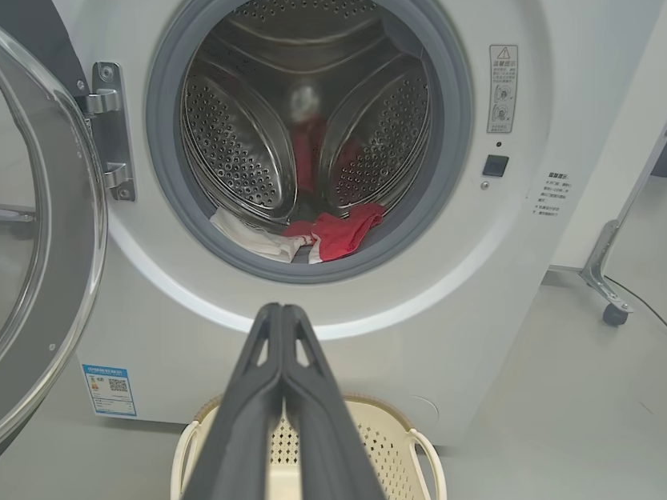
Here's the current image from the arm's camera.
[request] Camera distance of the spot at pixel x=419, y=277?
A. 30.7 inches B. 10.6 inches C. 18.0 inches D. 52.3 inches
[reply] C
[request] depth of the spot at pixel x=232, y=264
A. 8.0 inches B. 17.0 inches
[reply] B
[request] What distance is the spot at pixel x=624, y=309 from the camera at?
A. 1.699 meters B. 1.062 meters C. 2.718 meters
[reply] B
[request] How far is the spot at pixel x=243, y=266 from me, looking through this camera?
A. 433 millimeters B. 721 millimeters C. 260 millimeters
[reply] A
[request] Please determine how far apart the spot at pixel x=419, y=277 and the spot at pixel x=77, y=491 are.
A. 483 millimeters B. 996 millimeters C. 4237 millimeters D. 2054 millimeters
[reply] A
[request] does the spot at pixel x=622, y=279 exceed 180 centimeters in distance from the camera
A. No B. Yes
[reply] A
